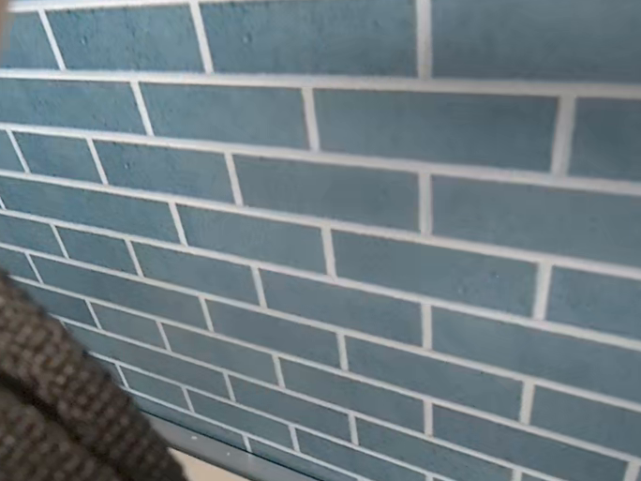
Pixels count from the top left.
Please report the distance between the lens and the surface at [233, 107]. 0.386 m.
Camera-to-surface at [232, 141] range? 0.400 m, roughly.
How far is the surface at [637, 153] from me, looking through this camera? Looks like 0.306 m.
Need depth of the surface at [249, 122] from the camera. 0.386 m.
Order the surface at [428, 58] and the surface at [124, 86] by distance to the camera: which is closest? The surface at [428, 58] is the nearer one.
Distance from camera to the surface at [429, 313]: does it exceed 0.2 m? yes
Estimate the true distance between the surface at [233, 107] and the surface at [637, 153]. It's about 0.204 m.
